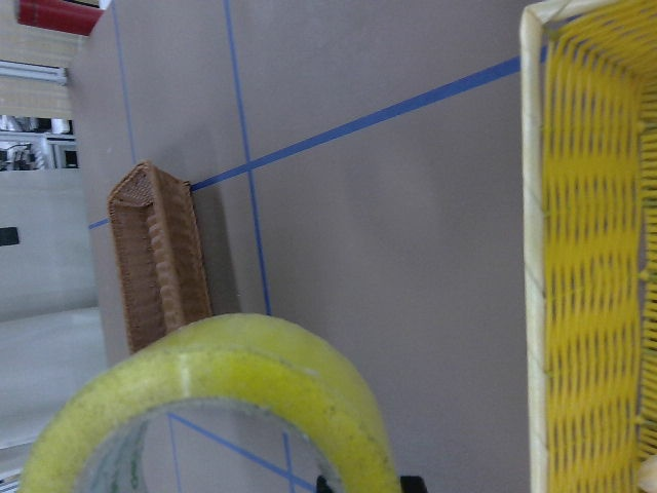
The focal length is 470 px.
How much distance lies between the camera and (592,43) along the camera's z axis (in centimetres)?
25.3

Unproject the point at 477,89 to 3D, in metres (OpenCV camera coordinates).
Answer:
(0.111, -0.115, 0.352)

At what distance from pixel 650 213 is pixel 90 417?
0.297 meters

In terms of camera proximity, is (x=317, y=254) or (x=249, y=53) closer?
(x=317, y=254)

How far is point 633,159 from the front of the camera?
274mm

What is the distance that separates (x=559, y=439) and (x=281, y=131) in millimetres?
406

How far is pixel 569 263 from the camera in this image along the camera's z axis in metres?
0.268

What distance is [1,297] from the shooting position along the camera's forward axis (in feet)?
5.077

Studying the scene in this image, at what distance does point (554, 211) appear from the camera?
0.262 metres

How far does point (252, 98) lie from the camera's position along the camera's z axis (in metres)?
0.580

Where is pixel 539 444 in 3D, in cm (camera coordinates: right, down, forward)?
(12.0, 11.4, 27.0)

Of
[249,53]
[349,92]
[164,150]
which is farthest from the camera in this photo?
[164,150]

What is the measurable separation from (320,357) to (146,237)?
810 millimetres

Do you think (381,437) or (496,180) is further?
(496,180)

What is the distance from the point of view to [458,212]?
1.228 feet

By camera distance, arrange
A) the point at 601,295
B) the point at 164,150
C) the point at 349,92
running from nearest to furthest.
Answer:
the point at 601,295, the point at 349,92, the point at 164,150

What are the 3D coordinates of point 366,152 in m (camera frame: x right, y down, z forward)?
(0.036, -0.086, 0.443)

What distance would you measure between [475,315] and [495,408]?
72mm

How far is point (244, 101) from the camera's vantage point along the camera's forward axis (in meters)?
0.593

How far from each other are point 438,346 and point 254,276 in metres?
0.292

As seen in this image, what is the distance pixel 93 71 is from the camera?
103.4 cm

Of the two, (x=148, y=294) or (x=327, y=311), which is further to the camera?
(x=148, y=294)

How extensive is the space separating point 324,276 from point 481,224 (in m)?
0.198
